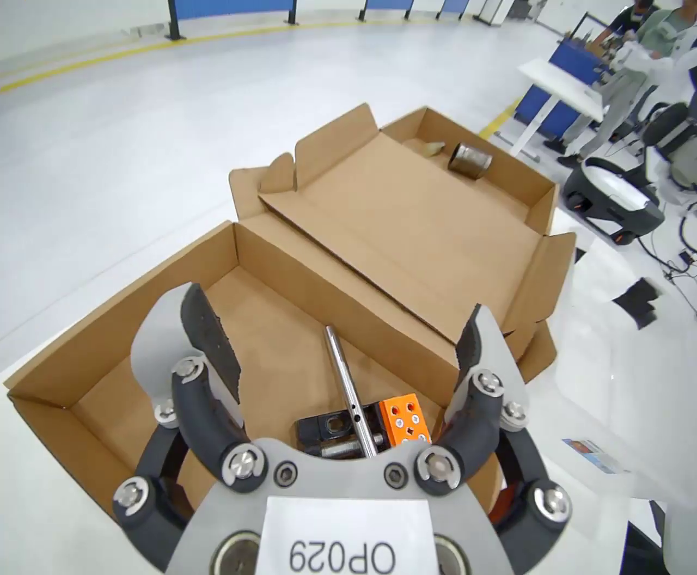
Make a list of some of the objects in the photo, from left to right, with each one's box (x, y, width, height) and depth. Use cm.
- brown cardboard box: [5, 152, 549, 362]; 30.2 cm
- brown cardboard box: [258, 105, 317, 254]; 33.9 cm
- metal cylinder: [321, 433, 63, 26]; 21.1 cm
- metal cylinder: [324, 326, 53, 131]; 21.5 cm
- orange metal block: [380, 394, 51, 52]; 21.5 cm
- metal cylinder: [448, 143, 45, 37]; 51.3 cm
- white table: [495, 58, 108, 104]; 158.4 cm
- blue partition panel: [515, 41, 87, 96]; 210.4 cm

